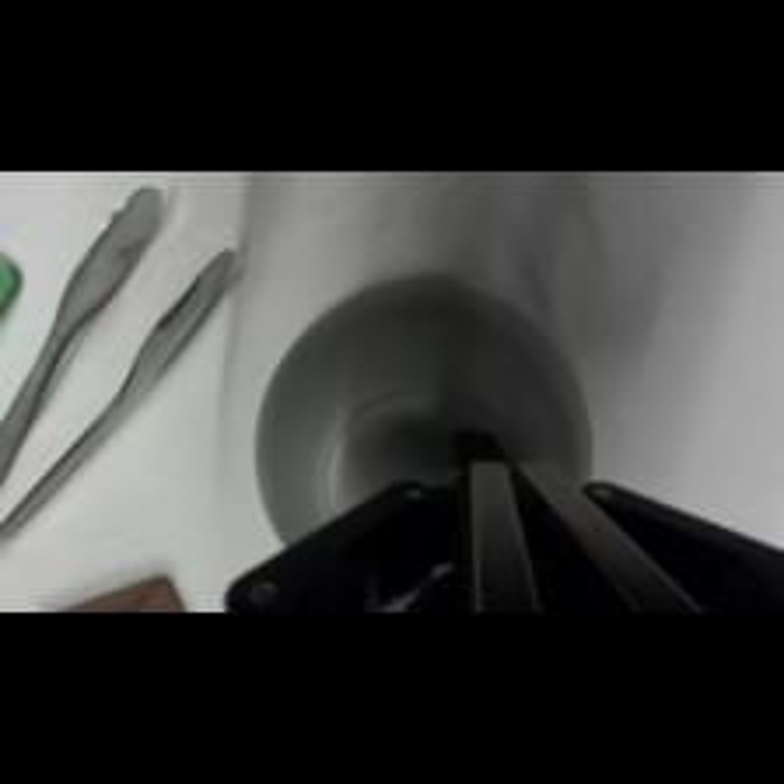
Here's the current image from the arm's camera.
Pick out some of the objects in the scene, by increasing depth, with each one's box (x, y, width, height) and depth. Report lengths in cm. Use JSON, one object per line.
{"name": "metal butter knife", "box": [0, 189, 161, 294], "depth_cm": 20.6}
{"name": "metal butter knife", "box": [0, 252, 234, 287], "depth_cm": 21.1}
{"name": "green object", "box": [0, 256, 21, 62], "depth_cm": 22.0}

